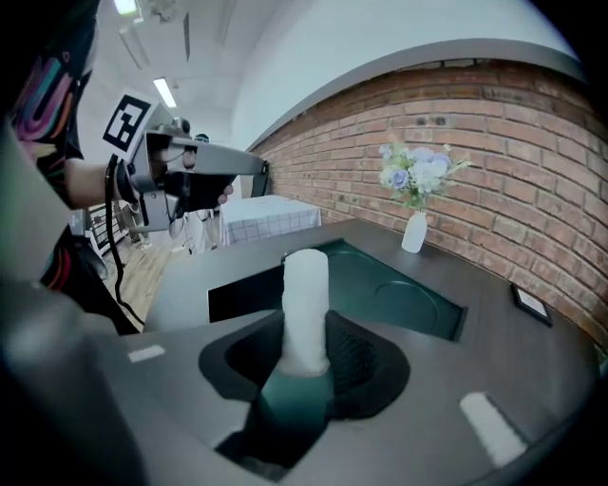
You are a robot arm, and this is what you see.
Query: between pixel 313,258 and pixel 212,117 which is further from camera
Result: pixel 212,117
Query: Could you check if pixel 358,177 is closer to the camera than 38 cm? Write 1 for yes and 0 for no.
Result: 0
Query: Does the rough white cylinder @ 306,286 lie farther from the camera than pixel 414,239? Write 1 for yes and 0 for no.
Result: 0
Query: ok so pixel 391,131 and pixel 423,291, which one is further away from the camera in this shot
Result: pixel 391,131
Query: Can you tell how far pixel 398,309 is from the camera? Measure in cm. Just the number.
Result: 13.3
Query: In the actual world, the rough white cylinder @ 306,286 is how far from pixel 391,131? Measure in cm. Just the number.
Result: 66.1
